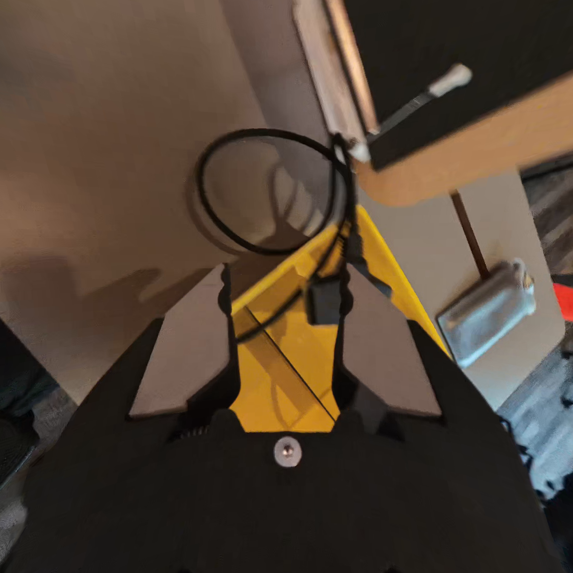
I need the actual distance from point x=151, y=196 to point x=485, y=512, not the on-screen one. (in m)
0.318 meters
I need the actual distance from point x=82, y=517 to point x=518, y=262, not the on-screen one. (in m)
0.601 meters
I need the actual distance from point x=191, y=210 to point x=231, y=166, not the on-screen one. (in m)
0.072 meters
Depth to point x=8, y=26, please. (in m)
0.220 meters
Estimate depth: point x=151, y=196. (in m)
0.262 meters
